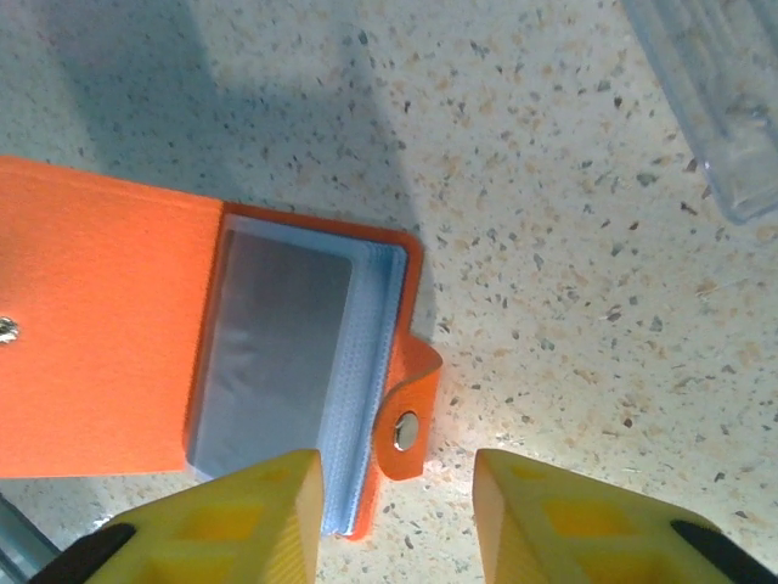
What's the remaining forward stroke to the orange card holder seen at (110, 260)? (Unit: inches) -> Close to 2.8in.
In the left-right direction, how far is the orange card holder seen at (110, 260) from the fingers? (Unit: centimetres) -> 9.0cm to the left, roughly.
